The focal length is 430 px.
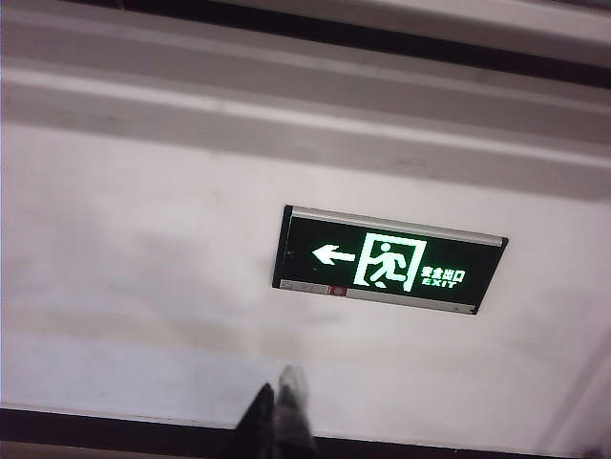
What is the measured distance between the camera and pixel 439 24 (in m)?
0.283

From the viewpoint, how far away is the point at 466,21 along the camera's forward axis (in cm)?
28.3

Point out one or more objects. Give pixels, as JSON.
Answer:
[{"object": "exit sign", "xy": [387, 260]}]
